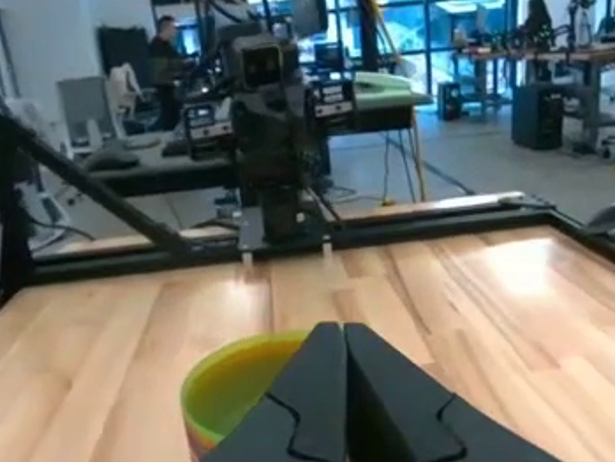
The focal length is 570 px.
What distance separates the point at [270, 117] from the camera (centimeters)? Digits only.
58.5
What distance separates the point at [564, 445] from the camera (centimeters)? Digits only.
37.4
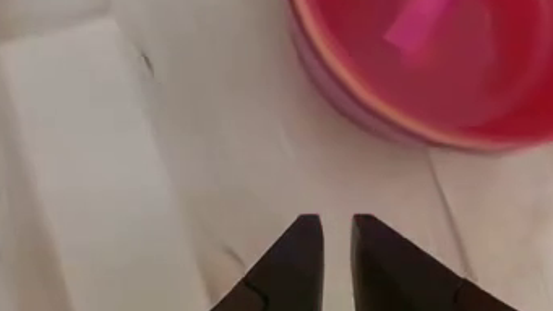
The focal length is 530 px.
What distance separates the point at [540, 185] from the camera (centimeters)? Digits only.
19.9
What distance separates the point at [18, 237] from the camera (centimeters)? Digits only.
17.2
